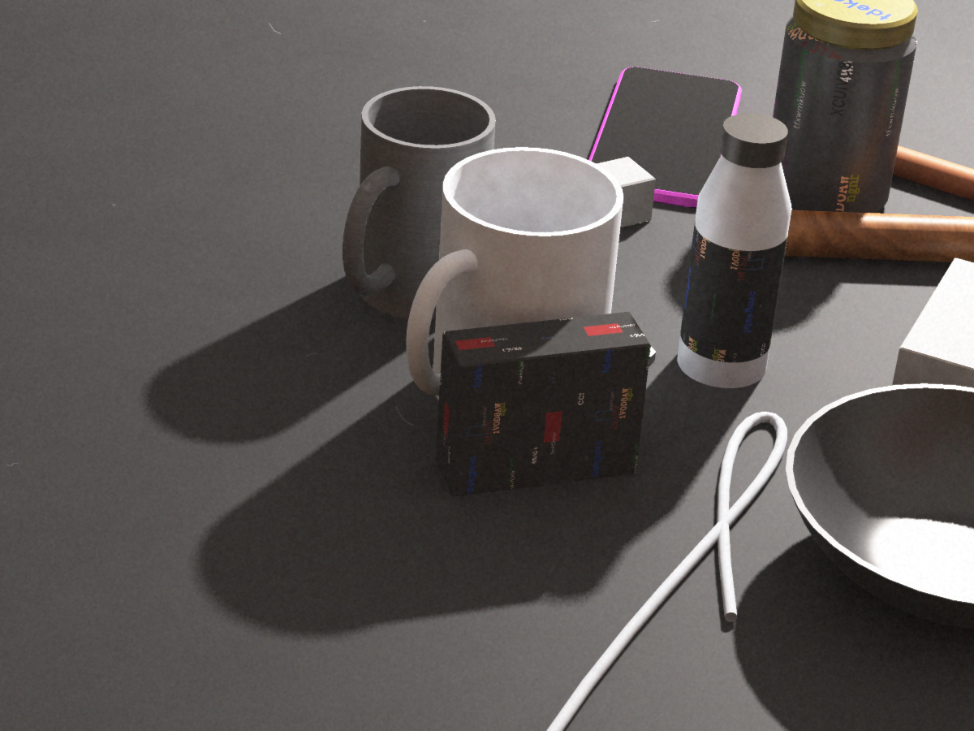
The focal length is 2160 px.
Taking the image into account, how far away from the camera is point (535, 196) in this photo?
40.55 inches

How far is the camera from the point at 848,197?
1.182 m

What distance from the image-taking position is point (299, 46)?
1343mm

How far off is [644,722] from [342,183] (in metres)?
0.447

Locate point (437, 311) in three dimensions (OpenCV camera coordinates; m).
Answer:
(-0.023, -0.025, 1.014)

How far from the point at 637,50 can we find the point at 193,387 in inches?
18.23

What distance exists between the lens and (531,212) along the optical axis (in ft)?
3.396

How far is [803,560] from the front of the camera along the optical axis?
945 mm

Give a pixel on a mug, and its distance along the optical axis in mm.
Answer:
(514, 261), 959 mm

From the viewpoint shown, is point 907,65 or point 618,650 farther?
point 907,65

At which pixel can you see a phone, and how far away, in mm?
(668,128), 1262 mm

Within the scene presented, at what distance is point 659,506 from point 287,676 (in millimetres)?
200

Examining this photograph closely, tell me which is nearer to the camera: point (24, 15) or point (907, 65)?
point (907, 65)

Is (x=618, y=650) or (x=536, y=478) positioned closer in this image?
(x=618, y=650)

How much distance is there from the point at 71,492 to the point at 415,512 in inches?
5.98

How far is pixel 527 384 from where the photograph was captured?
94.4 centimetres

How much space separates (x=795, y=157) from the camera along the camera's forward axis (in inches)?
46.42

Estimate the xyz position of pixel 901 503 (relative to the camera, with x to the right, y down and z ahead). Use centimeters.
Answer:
(18.7, 6.2, 97.6)

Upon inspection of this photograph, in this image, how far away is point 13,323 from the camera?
1.064 m
